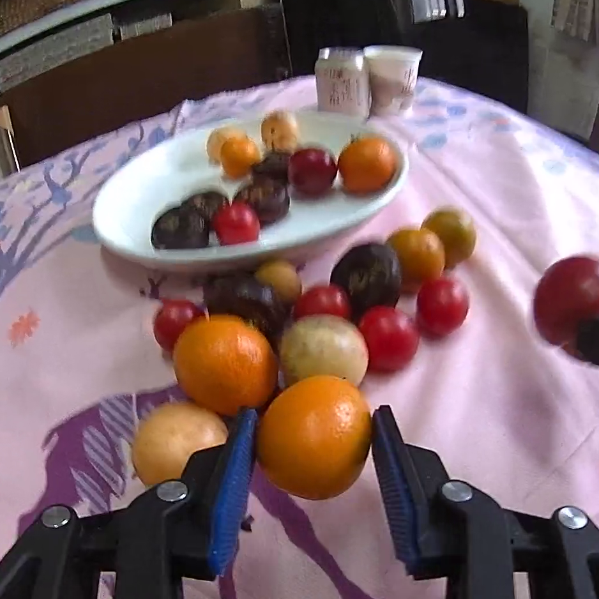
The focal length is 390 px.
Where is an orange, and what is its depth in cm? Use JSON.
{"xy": [315, 435], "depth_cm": 10.7}
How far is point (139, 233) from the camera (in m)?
0.28
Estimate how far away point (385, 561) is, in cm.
13.0
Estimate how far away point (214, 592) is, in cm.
12.4
